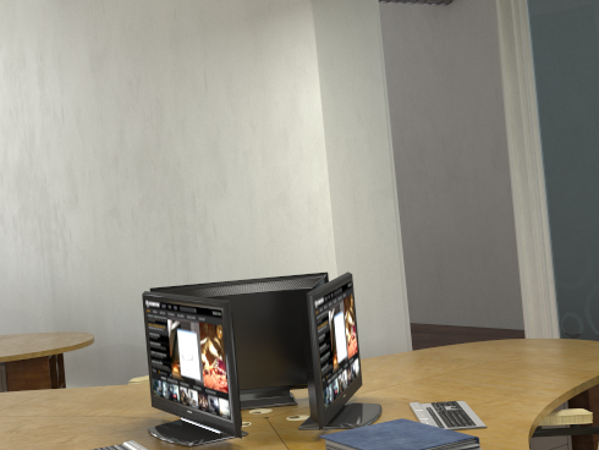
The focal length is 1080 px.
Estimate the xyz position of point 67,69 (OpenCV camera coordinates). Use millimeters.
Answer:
(-1889, -1269, 8659)

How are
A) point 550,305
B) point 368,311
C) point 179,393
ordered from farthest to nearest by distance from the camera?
point 550,305 > point 368,311 > point 179,393

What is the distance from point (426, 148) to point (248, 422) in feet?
26.0

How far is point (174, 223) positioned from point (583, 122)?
2.87m

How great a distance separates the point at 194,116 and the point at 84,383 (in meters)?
2.73

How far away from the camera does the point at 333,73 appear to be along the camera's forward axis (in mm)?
6524

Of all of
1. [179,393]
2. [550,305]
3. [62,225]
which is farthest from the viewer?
[62,225]

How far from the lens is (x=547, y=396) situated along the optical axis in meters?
4.62

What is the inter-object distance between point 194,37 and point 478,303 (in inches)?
220

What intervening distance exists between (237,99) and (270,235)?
36.1 inches

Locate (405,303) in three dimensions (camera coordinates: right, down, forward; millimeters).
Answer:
(649, 486, 6886)

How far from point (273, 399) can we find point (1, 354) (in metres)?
2.95

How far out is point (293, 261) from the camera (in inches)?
267

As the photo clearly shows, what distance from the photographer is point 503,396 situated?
184 inches

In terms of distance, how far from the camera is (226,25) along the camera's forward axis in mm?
7053

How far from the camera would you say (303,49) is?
6.52 meters

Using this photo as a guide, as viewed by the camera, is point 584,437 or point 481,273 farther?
point 481,273

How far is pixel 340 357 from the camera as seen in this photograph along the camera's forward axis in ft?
14.7

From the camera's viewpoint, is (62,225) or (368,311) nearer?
(368,311)

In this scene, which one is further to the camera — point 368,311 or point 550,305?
point 550,305

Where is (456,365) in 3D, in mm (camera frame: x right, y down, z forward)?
(766, 686, 5495)

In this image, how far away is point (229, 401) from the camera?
13.4 feet

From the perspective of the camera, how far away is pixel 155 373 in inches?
183
